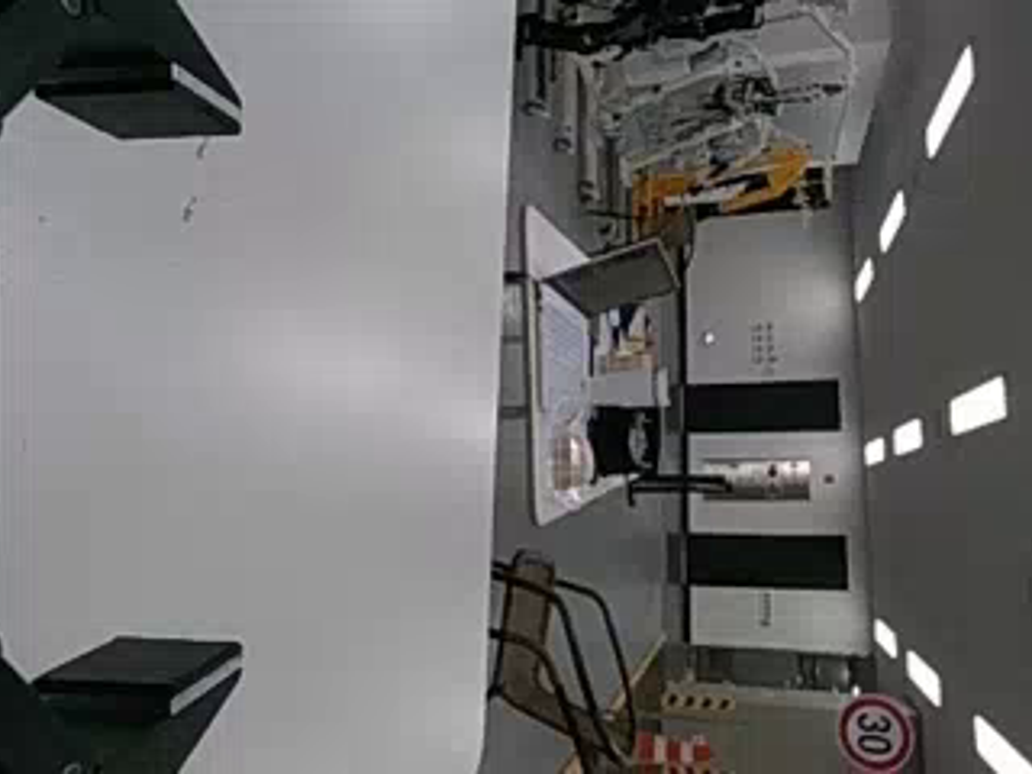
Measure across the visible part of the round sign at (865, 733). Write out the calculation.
True size ≈ 44.9 cm
Edges: (840, 733), (914, 733)
Apparent size = 914 - 840 = 74 px
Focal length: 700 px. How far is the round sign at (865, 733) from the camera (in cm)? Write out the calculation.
Distance = focal length * true size / apparent size = 700 * 44.9 / 74 = 424.7 cm
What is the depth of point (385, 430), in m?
0.515
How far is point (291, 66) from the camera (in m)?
0.421
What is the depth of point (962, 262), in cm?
546.8
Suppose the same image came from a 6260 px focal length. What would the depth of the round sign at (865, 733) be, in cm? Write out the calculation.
Distance = focal length * true size / apparent size = 6260 * 44.9 / 74 = 3798.3 cm
